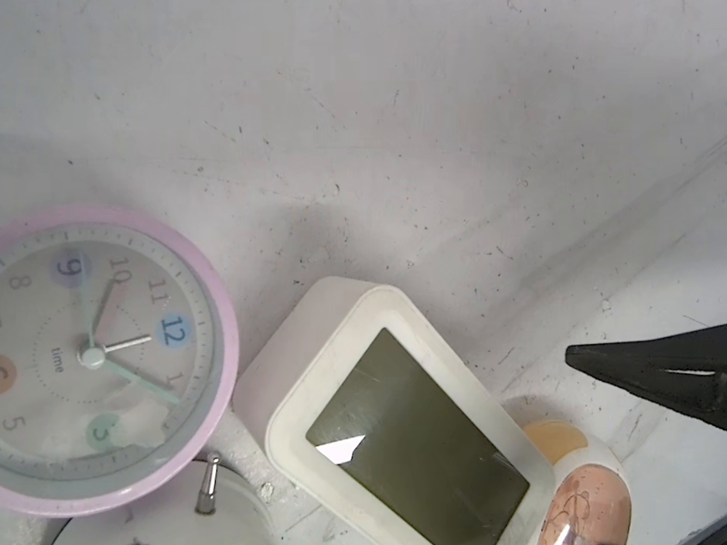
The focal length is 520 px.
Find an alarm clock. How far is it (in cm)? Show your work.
Pixel: (69, 366)
Edges: (25, 217), (100, 510)
Size in the image = √((100 − 25)² + (510 − 217)²) = 302 px
Actual size ≈ 8.3 cm
Distance = focal length × actual size ÷ size in the image = 520 × 8.3 ÷ 302 = 14.3 cm
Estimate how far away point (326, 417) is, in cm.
17.8
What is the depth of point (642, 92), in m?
0.335
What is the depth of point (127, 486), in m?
0.160
